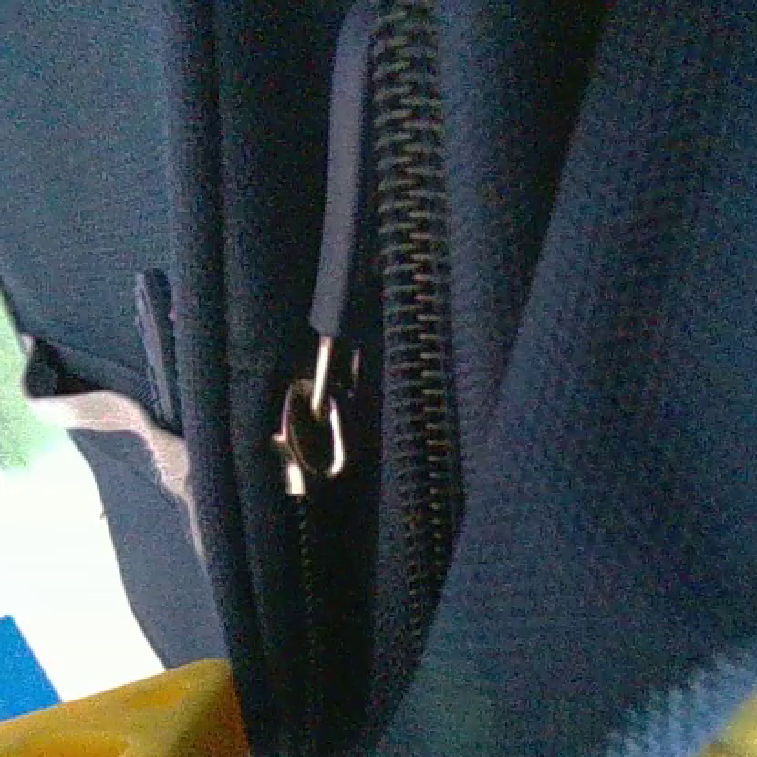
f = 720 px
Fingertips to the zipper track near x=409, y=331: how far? The gap between the jaw tips and the zipper track near x=409, y=331 is about 4.9 centimetres.
